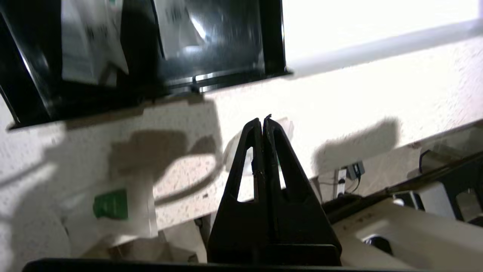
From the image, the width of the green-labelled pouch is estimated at 29 millimetres.
